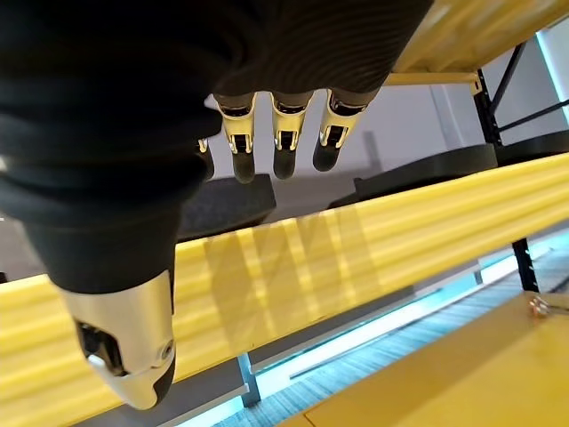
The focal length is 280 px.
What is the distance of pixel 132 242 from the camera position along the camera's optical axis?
0.06m

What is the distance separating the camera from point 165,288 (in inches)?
2.91

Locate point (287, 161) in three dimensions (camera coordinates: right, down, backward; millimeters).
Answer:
(11, -44, -188)

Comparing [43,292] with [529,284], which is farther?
[529,284]

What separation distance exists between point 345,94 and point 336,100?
0.058 feet

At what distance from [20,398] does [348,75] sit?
152 millimetres

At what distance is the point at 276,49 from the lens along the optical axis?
65mm

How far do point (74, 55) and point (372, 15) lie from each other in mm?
58

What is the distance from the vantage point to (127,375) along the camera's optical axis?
7.5cm

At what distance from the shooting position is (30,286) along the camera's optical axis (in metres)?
0.10

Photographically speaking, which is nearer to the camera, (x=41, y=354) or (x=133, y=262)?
(x=133, y=262)

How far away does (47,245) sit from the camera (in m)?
0.06

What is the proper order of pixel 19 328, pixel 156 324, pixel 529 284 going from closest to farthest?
pixel 156 324 → pixel 19 328 → pixel 529 284

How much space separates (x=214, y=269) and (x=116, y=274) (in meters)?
0.07

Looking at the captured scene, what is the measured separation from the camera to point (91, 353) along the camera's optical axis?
0.07 m

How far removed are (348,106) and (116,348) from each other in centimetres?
12.1

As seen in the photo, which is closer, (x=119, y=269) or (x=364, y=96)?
(x=119, y=269)

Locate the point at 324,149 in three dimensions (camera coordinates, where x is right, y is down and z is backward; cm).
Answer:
(3.2, -4.6, -16.6)

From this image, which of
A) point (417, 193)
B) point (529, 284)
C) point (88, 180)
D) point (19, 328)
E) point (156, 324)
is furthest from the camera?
point (529, 284)

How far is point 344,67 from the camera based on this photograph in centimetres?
7.4

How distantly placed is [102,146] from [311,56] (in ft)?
0.17

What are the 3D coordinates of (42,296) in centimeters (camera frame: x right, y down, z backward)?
(-8.5, 2.6, -10.4)

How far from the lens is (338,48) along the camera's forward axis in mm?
68
